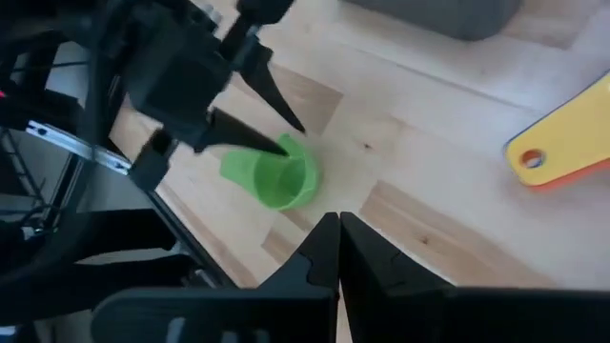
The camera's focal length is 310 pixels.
> Depth reading at the green cup near (x=278, y=177)?
30.7 cm.
> What's the depth of the spot at pixel (x=319, y=115) in this frame?
31.3 cm.
> How far back from the spot at pixel (x=195, y=101) is the spot at pixel (x=438, y=269) along the optical axis?
4.7 cm.
> Out of the spot at pixel (x=488, y=221) and the spot at pixel (x=269, y=229), which one is the farther away?
The spot at pixel (x=269, y=229).
> What depth would a depth sensor at the camera report for the spot at pixel (x=518, y=88)?
22.1 cm.
> Camera distance of the spot at pixel (x=432, y=184)?
24.4 cm.
